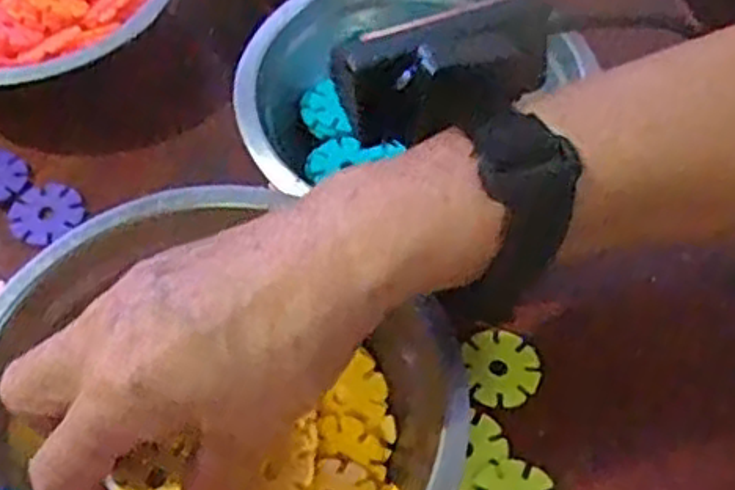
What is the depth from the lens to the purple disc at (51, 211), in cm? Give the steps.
Edge pixels: (13, 235), (78, 192)
True span across the line of sight: about 3.4 cm
Span in pixels = sqrt((78 - 13)^2 + (235 - 192)^2) = 78 px
Focal length: about 900 px
Depth = focal length * true span / span in pixels = 900 * 3.4 / 78 = 39.2 cm
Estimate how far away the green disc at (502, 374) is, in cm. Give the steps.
Edge pixels: (502, 329), (502, 409)
True span across the line of sight: about 3.1 cm
Span in pixels = 409 - 329 = 80 px
Depth = focal length * true span / span in pixels = 900 * 3.1 / 80 = 34.9 cm
